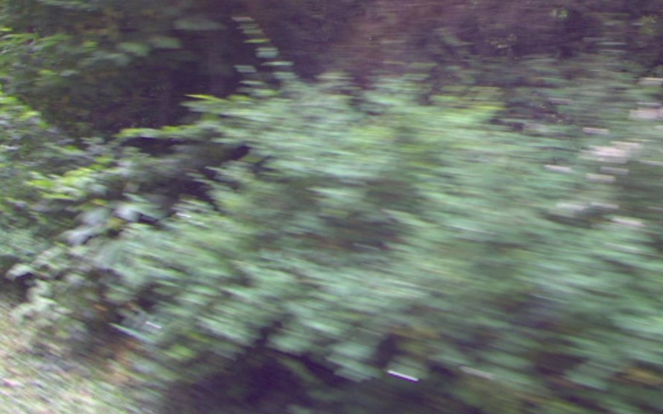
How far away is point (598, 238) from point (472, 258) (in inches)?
32.9

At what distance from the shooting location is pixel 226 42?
619 centimetres

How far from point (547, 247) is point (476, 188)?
0.39m

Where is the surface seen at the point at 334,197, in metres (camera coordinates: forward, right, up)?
(3.47, 0.02, 0.04)

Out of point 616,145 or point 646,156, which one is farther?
point 616,145

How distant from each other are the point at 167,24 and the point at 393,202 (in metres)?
2.05

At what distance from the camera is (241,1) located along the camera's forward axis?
512 centimetres

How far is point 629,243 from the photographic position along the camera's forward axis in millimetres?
3139

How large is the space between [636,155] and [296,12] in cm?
260

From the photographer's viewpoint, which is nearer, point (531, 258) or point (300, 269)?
point (531, 258)

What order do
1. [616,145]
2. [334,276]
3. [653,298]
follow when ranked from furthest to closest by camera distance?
[616,145]
[334,276]
[653,298]

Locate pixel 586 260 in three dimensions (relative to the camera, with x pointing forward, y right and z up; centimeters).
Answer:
(311, 106, -21)

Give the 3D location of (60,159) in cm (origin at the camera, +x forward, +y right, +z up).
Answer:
(531, -174, 30)

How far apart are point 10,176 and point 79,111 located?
0.71m

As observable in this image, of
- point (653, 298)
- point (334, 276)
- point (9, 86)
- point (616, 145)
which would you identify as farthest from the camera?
point (9, 86)

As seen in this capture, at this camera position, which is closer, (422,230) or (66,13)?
(422,230)

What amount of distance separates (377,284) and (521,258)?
2.16 ft

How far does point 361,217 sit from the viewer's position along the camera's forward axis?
332 centimetres

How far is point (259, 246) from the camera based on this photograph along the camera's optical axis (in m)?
3.66

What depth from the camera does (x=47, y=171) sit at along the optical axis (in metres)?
5.55

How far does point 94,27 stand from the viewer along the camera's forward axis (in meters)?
5.76

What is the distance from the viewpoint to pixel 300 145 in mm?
3454

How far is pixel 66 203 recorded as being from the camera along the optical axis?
195 inches
